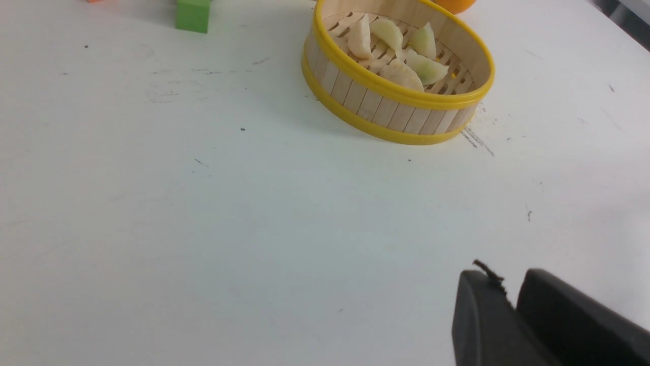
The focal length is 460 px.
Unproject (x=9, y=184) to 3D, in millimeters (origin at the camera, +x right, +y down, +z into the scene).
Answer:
(-237, -3, 342)

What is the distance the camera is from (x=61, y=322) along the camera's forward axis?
291 mm

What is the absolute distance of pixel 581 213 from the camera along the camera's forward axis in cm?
51.2

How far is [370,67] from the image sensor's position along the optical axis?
52.4 cm

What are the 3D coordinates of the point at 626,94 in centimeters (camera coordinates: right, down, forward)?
(48.5, -15.2, 74.7)

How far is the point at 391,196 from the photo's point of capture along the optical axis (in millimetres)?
444

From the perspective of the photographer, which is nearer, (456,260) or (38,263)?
(38,263)

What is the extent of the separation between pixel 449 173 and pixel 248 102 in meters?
0.23

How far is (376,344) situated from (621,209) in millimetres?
377

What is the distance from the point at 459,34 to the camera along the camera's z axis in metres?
0.59

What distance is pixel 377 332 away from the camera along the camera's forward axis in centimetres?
34.7

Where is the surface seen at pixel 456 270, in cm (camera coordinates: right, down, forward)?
(11.4, 7.3, 40.8)

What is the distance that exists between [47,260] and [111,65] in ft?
0.72

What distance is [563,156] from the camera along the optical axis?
1.893 feet

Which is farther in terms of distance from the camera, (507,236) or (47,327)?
(507,236)

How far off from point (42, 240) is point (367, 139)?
308 mm

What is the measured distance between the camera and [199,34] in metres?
0.53

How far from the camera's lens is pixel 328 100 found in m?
0.50

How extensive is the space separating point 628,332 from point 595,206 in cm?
50.3

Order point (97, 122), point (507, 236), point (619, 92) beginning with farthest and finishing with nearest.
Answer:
point (619, 92), point (507, 236), point (97, 122)

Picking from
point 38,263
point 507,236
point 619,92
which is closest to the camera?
point 38,263

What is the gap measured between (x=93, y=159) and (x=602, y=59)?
2.721 feet

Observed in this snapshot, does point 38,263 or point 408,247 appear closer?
point 38,263
